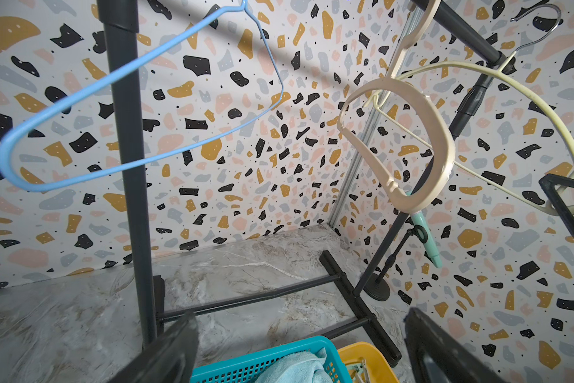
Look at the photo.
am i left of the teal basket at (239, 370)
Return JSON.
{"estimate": false}
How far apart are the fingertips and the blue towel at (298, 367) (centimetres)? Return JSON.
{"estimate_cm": 40.5}
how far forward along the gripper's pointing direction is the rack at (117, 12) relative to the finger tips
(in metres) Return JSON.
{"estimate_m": 0.150}
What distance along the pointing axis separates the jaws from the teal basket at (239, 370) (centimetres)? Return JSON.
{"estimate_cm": 16.2}
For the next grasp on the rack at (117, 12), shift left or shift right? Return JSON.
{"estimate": "left"}
